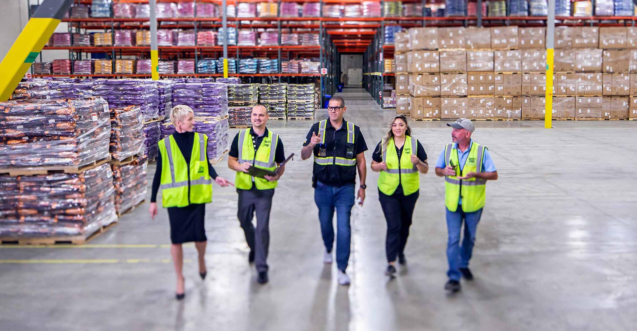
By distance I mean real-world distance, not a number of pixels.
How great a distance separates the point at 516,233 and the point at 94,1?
2193 cm

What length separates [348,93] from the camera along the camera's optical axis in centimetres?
4291

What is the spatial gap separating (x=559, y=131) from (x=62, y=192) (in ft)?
46.2

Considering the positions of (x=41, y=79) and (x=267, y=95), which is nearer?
(x=41, y=79)

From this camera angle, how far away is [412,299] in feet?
15.4

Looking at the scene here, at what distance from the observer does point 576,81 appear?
1983 centimetres

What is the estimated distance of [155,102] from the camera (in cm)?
1122

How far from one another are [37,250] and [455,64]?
52.3 feet

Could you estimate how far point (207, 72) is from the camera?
23.8m

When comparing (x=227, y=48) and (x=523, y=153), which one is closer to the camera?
(x=523, y=153)

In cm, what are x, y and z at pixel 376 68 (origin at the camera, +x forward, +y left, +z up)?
(2955, -285, 477)

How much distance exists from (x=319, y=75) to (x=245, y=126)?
606 centimetres

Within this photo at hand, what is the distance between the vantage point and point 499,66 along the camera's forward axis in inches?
778

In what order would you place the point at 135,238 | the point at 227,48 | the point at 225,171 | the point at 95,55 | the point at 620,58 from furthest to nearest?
1. the point at 95,55
2. the point at 227,48
3. the point at 620,58
4. the point at 225,171
5. the point at 135,238

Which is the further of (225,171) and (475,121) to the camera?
(475,121)

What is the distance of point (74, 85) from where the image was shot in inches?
412

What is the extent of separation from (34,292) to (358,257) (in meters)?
2.86

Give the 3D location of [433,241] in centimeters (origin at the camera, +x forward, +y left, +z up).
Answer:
(641, -122, -81)

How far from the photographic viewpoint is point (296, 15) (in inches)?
939

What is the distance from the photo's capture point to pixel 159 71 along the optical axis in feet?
78.3

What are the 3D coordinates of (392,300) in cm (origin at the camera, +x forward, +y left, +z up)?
(469, -58, -105)

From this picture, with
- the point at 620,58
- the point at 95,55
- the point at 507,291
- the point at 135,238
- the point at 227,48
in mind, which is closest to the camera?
the point at 507,291

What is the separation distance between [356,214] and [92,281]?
11.2 feet
